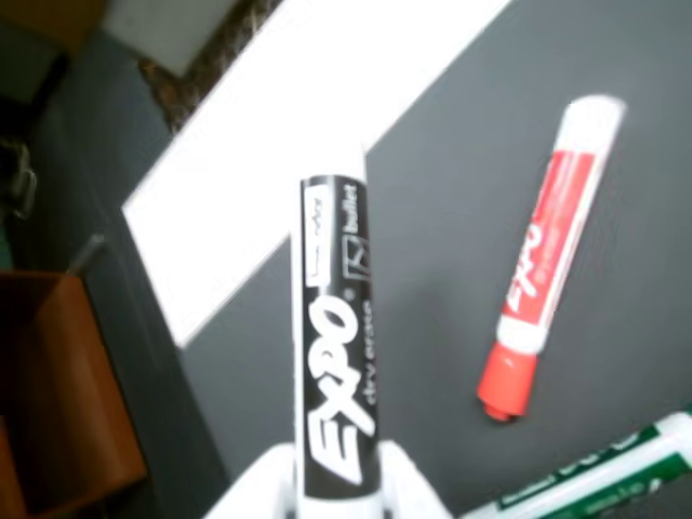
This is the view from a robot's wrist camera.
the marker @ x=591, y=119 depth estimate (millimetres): 127
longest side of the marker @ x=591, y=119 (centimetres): 12.1
